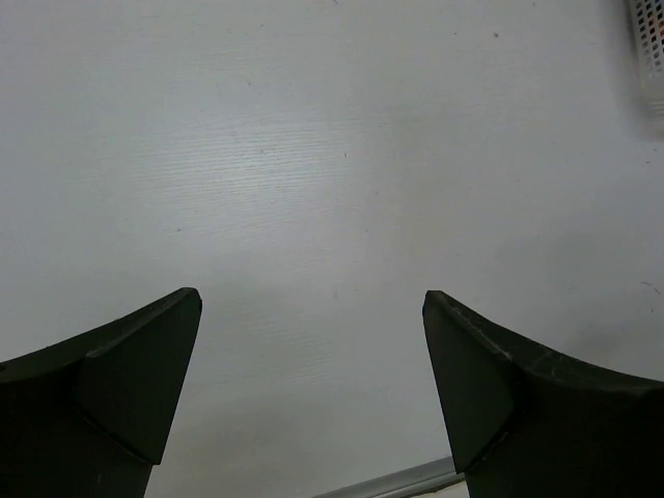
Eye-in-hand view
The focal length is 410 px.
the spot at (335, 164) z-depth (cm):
44.1
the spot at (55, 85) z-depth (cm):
38.4
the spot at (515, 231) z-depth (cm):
48.6
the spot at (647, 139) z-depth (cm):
53.7
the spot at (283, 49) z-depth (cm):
43.4
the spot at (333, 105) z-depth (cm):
44.4
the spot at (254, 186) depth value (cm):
42.1
